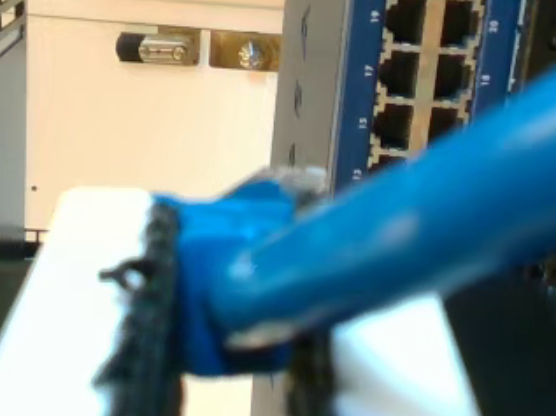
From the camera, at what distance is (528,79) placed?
292mm

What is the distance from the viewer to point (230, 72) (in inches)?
156.95

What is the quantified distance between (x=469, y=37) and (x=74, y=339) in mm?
225

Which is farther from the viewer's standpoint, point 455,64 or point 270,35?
point 270,35

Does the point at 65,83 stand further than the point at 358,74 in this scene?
Yes

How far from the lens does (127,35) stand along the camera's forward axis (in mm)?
3860

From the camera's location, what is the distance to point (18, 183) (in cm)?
69.6

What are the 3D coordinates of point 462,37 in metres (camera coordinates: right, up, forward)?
(0.050, 0.046, 0.290)

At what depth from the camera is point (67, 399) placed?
0.076 m

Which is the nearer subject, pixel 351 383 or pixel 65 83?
pixel 351 383

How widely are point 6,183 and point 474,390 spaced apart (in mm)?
604

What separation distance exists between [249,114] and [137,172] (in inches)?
19.23

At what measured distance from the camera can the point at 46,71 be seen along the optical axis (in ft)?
12.404

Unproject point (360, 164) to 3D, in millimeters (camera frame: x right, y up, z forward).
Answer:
(23, 12, 300)

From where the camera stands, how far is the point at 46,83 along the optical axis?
12.377 feet

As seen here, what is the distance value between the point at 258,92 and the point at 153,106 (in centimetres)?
40.5

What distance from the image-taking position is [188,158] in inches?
148.88

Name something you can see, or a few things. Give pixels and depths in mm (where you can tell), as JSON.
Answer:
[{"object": "switch ports", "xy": [435, 6], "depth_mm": 287}, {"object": "cable", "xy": [532, 188]}]
